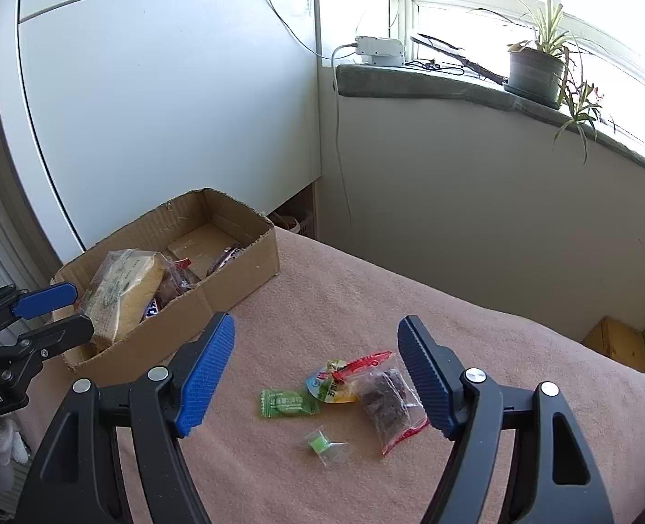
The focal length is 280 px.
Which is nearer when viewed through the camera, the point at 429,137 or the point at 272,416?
the point at 272,416

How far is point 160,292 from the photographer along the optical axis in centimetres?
26.0

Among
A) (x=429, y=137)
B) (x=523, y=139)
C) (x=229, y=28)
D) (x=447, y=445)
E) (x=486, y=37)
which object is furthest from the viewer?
(x=486, y=37)

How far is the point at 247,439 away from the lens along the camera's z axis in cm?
18.8

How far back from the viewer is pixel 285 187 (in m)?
0.67

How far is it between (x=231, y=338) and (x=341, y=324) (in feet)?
0.56

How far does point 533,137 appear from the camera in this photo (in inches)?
16.16

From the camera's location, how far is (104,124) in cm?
25.6

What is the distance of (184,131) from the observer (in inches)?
14.79

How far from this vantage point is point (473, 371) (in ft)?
0.24

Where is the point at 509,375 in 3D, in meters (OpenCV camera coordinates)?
(0.179, 0.112, 0.211)

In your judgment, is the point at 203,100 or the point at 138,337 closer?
the point at 138,337

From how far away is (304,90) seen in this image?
1.902 ft

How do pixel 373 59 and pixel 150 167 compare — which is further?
pixel 373 59

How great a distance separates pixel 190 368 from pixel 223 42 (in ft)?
1.65

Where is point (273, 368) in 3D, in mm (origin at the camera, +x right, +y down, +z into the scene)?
(-43, 96, 236)

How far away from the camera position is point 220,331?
3.94 inches

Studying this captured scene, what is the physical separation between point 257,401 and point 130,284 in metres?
0.16

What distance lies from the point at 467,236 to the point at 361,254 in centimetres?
32.3

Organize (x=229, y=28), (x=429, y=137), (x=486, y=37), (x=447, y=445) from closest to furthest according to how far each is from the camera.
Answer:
(x=447, y=445), (x=229, y=28), (x=429, y=137), (x=486, y=37)

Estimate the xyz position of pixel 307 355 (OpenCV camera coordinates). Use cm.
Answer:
(-1.3, 8.5, 24.7)

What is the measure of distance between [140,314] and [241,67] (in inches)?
17.40

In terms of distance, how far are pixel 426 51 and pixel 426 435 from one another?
4.112 feet
